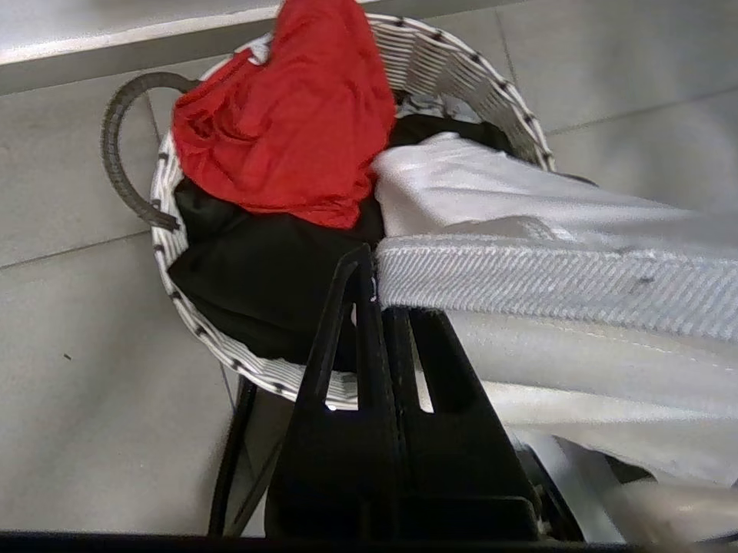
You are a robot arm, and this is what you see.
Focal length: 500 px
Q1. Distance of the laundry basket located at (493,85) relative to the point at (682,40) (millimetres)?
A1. 703 mm

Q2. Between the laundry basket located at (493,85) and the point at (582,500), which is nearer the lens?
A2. the laundry basket located at (493,85)

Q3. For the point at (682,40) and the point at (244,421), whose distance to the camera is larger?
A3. the point at (682,40)

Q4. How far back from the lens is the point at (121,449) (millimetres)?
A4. 698 mm

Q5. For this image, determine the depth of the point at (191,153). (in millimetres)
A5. 435 mm

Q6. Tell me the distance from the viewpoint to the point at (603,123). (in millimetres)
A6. 919 mm

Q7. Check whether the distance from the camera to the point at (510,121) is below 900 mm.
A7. yes

